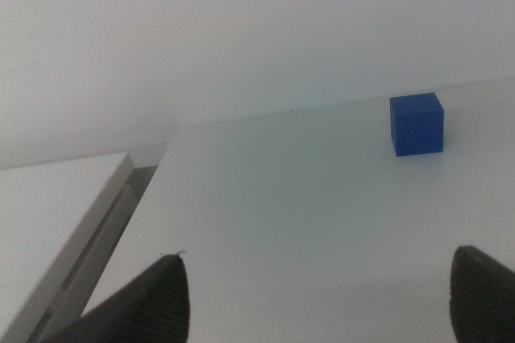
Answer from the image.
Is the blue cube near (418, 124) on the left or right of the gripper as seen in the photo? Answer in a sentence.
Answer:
I'd say right.
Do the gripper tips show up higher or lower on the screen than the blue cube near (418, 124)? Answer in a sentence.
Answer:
In the camera image, the gripper tips appear lower than the blue cube near (418, 124).
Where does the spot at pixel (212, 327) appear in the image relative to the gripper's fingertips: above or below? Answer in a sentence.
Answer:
In the image, the spot at pixel (212, 327) is below the gripper's fingertips.
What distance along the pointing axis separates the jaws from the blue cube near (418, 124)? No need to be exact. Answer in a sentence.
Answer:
I'd say 33 cm.
